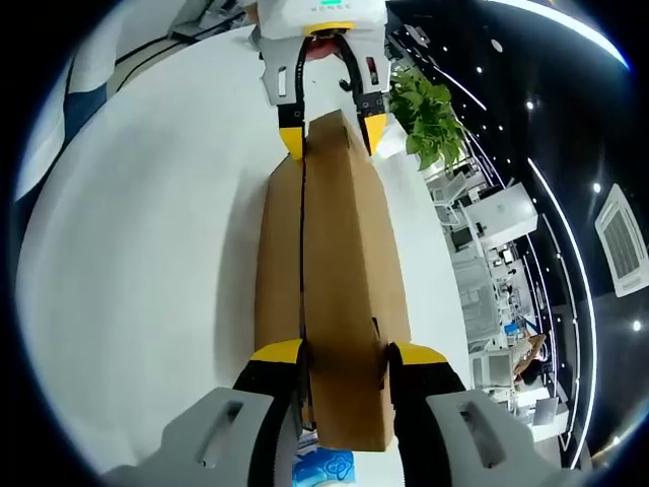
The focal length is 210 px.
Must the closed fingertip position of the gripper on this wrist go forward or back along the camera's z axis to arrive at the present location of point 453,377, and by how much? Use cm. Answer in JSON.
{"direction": "back", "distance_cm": 6.0}

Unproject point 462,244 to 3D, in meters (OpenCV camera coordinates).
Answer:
(2.470, -0.098, 3.714)

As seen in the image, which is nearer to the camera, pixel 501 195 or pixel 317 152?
pixel 317 152

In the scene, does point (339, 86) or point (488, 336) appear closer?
point (339, 86)

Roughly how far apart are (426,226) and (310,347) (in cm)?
75.5

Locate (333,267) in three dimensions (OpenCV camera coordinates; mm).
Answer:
(-3, 12, 134)

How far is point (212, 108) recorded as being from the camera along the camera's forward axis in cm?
24.5

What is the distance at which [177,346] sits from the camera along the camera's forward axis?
136 mm

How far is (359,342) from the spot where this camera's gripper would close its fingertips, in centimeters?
1.8

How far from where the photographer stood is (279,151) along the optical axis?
0.326m

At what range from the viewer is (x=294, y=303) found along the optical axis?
0.516ft

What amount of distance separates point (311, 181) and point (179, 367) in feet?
0.670

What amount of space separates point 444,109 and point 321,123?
544mm

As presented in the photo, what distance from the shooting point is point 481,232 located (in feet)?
14.312

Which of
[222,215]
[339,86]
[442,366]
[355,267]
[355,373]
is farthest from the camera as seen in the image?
[339,86]

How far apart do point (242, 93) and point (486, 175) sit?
6315mm

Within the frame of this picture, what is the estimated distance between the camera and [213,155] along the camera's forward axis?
9.04 inches

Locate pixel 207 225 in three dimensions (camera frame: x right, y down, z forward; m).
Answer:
(-0.141, -0.025, 0.201)

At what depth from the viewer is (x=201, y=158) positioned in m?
0.214

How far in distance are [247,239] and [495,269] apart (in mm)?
5984

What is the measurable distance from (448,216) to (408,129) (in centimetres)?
229.1

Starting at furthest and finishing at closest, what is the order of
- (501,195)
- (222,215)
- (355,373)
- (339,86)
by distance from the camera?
(501,195) > (339,86) > (222,215) > (355,373)

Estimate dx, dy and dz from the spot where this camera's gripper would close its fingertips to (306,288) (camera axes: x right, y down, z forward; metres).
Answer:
(-0.032, -0.029, 0.013)

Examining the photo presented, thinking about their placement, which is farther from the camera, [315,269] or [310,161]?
[310,161]

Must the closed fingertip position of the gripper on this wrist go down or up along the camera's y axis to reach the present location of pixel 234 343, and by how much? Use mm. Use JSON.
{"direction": "down", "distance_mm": 38}

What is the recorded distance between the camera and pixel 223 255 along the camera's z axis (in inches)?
8.07

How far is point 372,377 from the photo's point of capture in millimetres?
99
